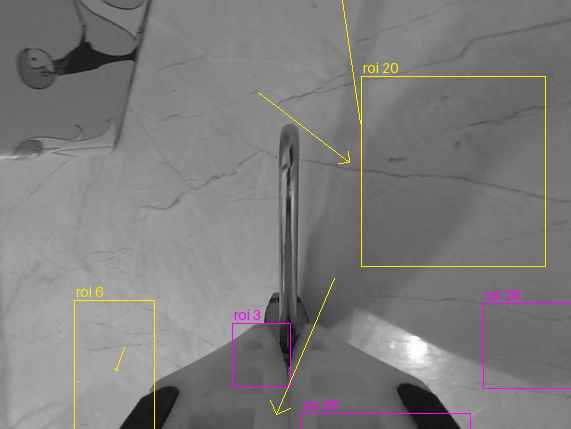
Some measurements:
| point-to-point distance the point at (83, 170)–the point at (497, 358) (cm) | 18.0 |
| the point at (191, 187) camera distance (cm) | 13.1 |
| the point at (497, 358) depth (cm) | 8.6 |
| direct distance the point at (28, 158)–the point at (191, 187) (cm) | 5.6 |
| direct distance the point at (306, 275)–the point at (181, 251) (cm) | 5.7 |
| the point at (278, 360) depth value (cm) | 7.3 |
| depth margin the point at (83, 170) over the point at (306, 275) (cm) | 5.7 |
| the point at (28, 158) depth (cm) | 12.1 |
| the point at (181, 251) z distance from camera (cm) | 14.2 |
